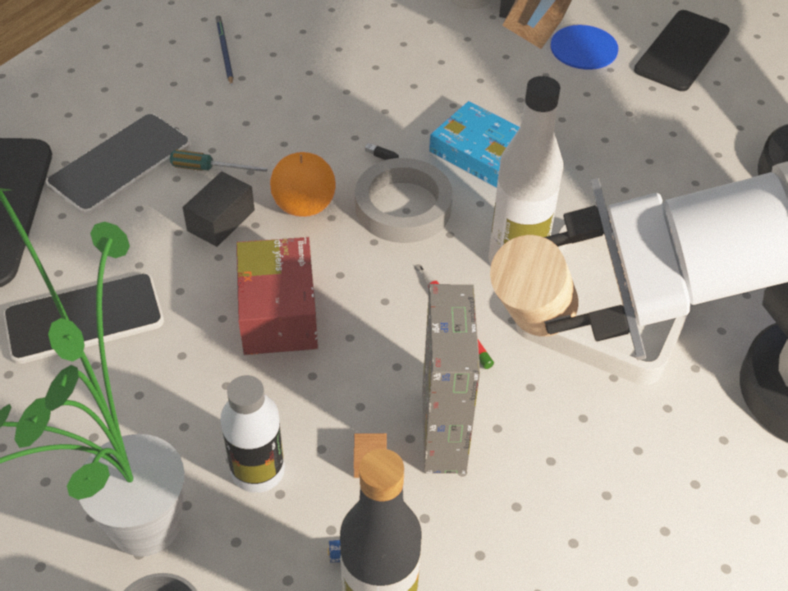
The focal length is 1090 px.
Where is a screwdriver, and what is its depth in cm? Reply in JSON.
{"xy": [203, 162], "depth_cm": 121.0}
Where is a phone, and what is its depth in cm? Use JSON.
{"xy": [116, 163], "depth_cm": 121.7}
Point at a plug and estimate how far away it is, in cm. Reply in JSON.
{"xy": [381, 152], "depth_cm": 123.3}
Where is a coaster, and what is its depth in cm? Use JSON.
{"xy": [584, 47], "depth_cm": 137.0}
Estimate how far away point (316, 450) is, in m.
0.996
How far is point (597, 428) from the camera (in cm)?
101.6
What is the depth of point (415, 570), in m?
0.805
